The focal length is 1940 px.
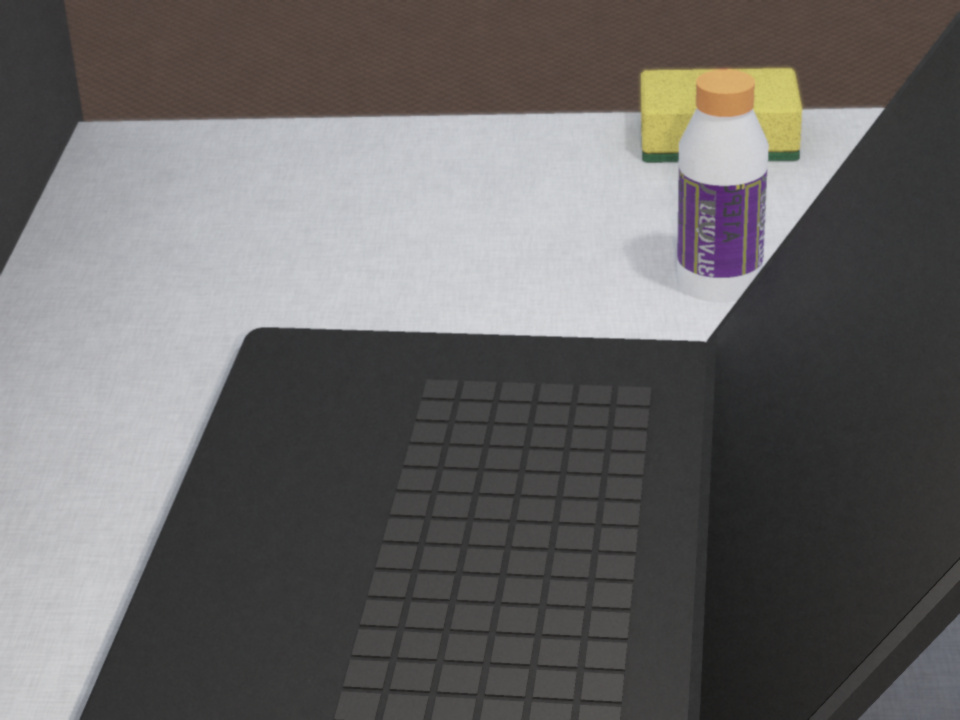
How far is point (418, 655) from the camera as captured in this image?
787 mm

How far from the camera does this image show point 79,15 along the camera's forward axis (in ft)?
12.686

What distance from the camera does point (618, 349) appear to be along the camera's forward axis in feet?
3.213

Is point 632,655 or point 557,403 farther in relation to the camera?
point 557,403

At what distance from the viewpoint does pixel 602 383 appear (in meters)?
0.954

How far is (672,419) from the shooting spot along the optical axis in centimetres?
92.5

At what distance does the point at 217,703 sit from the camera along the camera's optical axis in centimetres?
76.9

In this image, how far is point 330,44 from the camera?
3691mm

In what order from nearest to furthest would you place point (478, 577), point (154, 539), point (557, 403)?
1. point (478, 577)
2. point (154, 539)
3. point (557, 403)

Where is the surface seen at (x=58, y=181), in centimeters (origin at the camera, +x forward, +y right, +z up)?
(119.2, -25.9, 11.0)

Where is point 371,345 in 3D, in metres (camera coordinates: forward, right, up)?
(0.992, -0.055, 0.007)

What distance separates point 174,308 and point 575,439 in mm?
264

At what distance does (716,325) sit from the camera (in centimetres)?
101.8

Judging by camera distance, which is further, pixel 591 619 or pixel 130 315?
pixel 130 315

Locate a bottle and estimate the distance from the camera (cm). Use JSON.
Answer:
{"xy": [721, 190], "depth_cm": 100.2}

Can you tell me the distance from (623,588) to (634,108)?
2.642 meters

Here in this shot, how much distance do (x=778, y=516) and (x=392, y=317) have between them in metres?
0.328

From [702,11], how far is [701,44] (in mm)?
160
